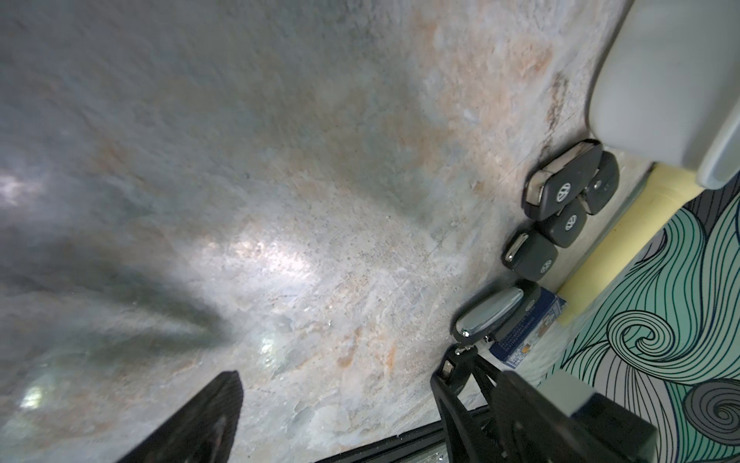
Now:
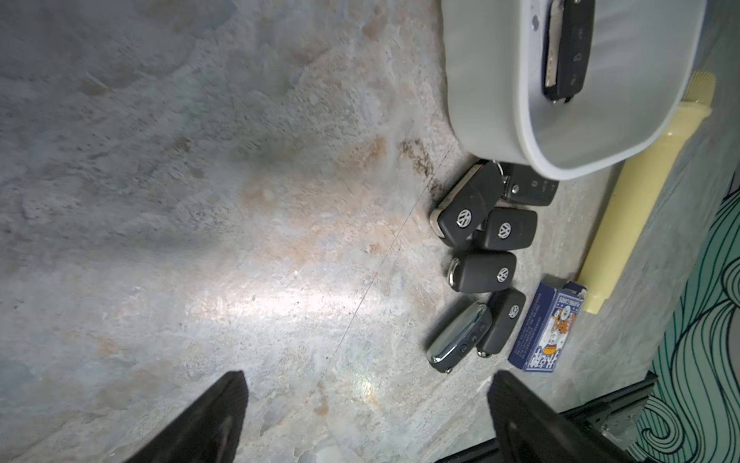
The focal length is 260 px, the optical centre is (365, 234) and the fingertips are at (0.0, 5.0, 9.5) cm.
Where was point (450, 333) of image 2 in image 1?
[483, 310]
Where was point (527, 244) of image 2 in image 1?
[568, 245]
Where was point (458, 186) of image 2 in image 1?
[565, 157]
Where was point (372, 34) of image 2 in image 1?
out of view
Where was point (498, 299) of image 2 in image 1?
[528, 290]
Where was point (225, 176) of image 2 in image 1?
out of view
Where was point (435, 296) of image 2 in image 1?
[485, 267]
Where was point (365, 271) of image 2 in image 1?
[458, 210]
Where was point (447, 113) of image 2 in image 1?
[599, 67]
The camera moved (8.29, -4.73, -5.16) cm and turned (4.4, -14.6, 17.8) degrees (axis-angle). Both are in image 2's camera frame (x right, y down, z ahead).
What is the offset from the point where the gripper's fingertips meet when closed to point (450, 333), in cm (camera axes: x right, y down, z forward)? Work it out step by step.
In image 1: (483, 310)
Lens distortion: small
Without the rotation = (483, 310) rotated by (-4.4, 14.6, -17.8) degrees = (605, 288)
Shift in x = 605 - 450 = 155 px
Pixels from centre = 605 - 365 = 240 px
Depth = (focal length * move right - pixels from centre * move ahead) / shift = (260 * 8.29 - 240 * (-5.16)) / 155 = (2155.4 - (-1238.4)) / 155 = 3393.8 / 155 = 21.9 cm
Right of the camera ~ 7.1 cm
Down from the camera ~ 7.8 cm
Offset = (right, down, depth) - fingertips = (7.1, 7.8, 21.9) - (0.0, 5.0, 9.5) = (7.1, 2.8, 12.4) cm
Is that point where the fingertips would close? no
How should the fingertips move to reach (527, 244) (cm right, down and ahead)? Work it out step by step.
In image 1: (568, 245)
Lens distortion: small
Without the rotation = (568, 245) rotated by (-4.4, 14.6, -17.8) degrees = (697, 178)
Shift in x = 697 - 527 = 170 px
Pixels from centre = 697 - 365 = 332 px
Depth = (focal length * move right - pixels from centre * move ahead) / shift = (260 * 8.29 - 332 * (-5.16)) / 170 = (2155.4 - (-1713.12)) / 170 = 3868.52 / 170 = 22.8 cm
Right of the camera = (x - centre x) * depth / focal length = (527 - 365) * 22.8 / 260 = 14.2 cm
Down from the camera = (y - centre y) * depth / focal length = (244 - 234) * 22.8 / 260 = 0.9 cm
Offset = (right, down, depth) - fingertips = (14.2, 0.9, 22.8) - (0.0, 5.0, 9.5) = (14.2, -4.1, 13.3) cm
Is that point where the fingertips would close? no
